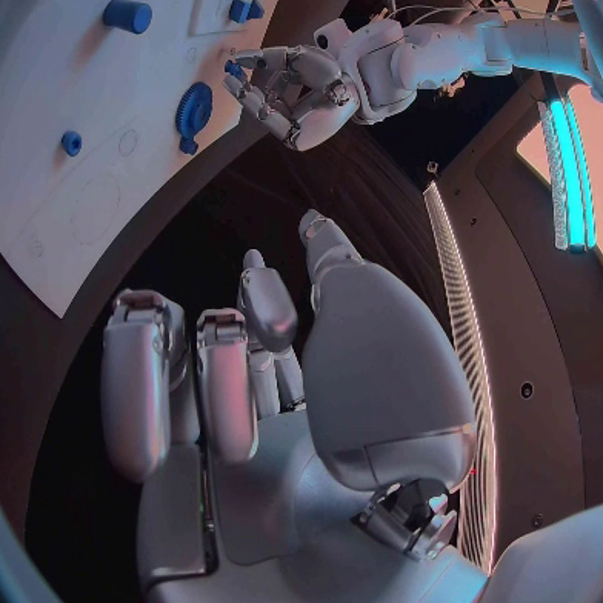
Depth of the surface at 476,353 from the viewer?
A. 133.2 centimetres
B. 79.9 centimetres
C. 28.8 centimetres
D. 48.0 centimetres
A.
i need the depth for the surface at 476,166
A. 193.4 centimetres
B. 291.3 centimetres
A.
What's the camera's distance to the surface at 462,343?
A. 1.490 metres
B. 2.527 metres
A.
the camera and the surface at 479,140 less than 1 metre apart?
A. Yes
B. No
B.
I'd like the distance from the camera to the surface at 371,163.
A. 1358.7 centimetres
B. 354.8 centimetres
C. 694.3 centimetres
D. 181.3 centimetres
D.
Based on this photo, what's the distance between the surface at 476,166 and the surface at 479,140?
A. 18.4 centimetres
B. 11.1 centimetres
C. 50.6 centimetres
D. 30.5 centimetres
C.
